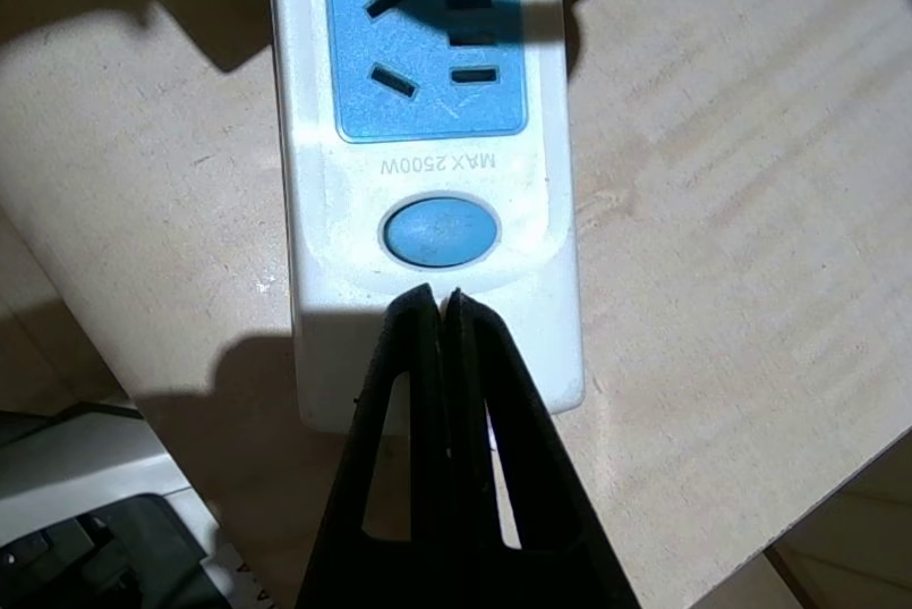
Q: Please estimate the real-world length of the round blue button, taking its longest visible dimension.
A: approximately 0.020m
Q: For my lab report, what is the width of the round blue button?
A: approximately 0.012m
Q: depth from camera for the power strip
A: approximately 0.129m
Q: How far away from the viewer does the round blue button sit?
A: approximately 0.131m
